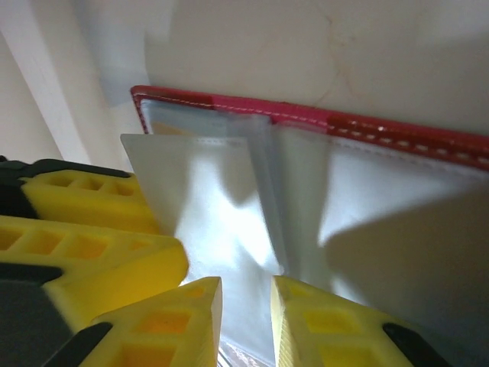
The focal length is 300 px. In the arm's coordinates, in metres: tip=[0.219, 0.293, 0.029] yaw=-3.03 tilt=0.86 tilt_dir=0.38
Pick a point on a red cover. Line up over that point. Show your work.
Red cover: pixel (462, 148)
Going straight down, the gripper lands at: (265, 276)
Error right in the picture ≈ 0.032 m
Error up in the picture ≈ 0.059 m
Picture right, in the arm's axes = (cos(yaw), sin(yaw)) = (cos(-3.03), sin(-3.03)) = (-0.994, -0.111)
Picture up, in the arm's axes = (-sin(yaw), cos(yaw)) = (0.111, -0.994)
Move = error right × picture right + error up × picture up = 0.032 × (-0.994, -0.111) + 0.059 × (0.111, -0.994) = (-0.025, -0.062) m
Goal = tip + move = (0.219, 0.293) + (-0.025, -0.062) = (0.194, 0.231) m
Distance to move = √((-0.025)² + (-0.062)²) = 0.067 m
Lined up before moving (within 0.02 m)? 0.067 ≥ 0.02, so no
